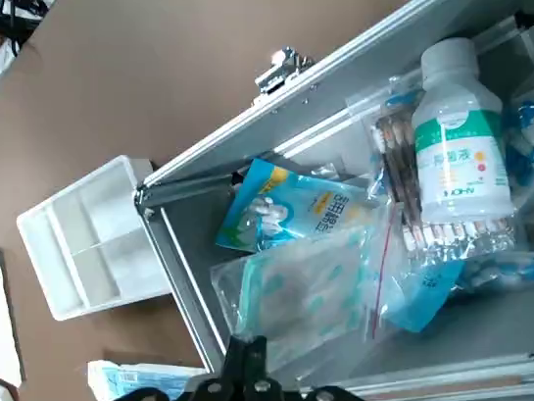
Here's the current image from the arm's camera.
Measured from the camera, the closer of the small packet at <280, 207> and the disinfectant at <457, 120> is the disinfectant.
